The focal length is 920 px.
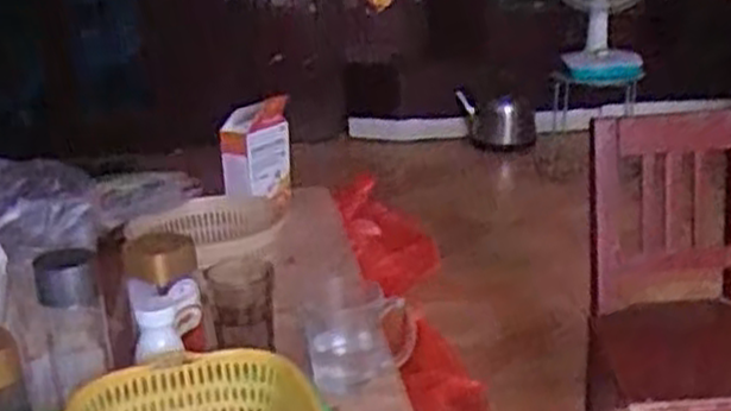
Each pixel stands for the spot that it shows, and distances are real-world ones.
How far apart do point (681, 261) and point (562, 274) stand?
0.613m

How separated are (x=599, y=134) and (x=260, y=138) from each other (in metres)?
0.481

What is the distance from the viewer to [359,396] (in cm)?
89.9

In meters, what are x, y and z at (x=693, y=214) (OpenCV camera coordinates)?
(0.475, 0.016, 1.370)

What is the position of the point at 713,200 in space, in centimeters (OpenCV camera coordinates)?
(50.2, -0.5, 136.7)

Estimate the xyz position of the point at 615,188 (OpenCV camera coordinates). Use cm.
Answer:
(35.5, -2.2, 134.4)

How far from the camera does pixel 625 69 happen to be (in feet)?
9.328

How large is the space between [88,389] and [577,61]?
93.34 inches

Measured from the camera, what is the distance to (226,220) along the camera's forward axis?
125.4 cm

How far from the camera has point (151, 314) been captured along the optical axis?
861 millimetres

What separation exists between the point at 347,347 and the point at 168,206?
402 millimetres

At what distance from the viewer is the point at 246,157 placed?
1369mm

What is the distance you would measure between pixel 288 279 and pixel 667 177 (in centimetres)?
56.6

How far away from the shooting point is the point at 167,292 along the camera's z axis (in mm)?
887

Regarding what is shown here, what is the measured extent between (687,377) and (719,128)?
0.359 m

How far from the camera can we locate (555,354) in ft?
6.026

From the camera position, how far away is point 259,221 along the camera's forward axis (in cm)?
126.6

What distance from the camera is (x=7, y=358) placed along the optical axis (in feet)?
2.392
